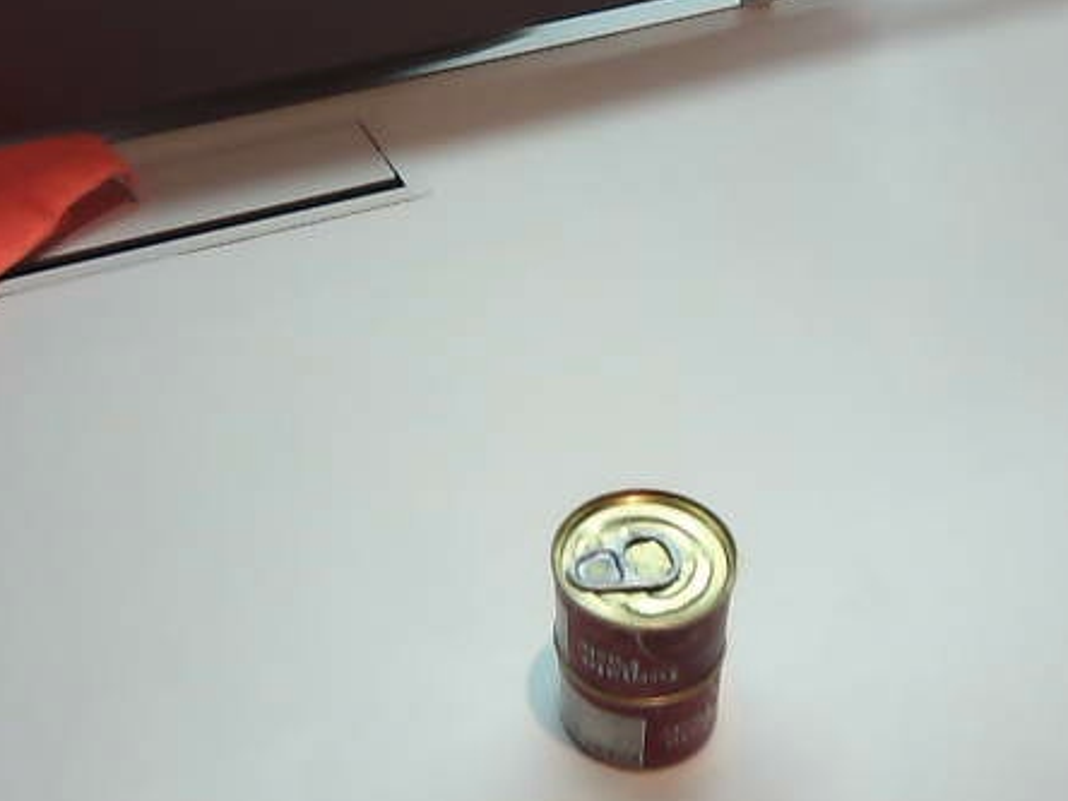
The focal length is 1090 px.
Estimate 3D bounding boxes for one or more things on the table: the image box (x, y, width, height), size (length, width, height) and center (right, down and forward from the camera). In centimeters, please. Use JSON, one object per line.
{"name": "small tin can", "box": [551, 491, 185, 279], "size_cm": [5.2, 5.1, 7.3], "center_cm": [3.3, 7.5, 33.4]}

